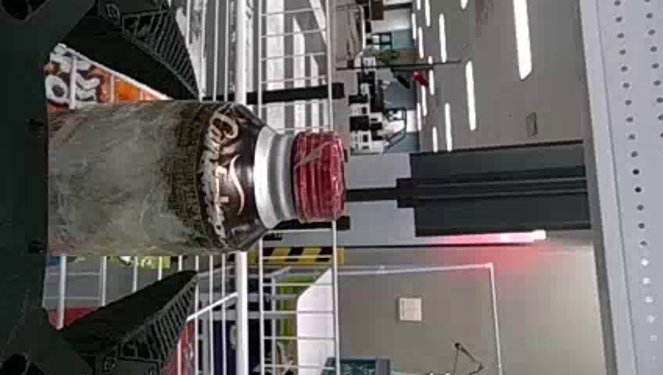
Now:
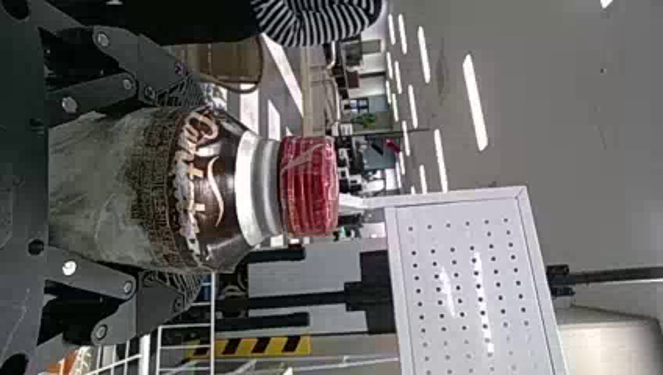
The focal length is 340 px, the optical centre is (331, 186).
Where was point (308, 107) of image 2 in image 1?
[333, 33]
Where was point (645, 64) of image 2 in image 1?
out of view
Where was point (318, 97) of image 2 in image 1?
[342, 24]
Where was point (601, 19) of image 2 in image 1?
out of view
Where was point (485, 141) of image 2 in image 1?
[529, 67]
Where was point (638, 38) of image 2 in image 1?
out of view
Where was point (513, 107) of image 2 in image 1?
[569, 24]
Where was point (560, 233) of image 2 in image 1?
hidden
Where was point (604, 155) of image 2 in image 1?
out of view
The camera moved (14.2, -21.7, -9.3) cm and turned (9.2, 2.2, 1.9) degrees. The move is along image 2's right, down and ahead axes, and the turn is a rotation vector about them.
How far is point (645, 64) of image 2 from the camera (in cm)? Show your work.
Match in image 1: out of view, so can't triangulate
Estimated depth ≈ 179.9 cm
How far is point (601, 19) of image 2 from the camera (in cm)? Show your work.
Match in image 1: out of view, so can't triangulate
Estimated depth ≈ 209.6 cm
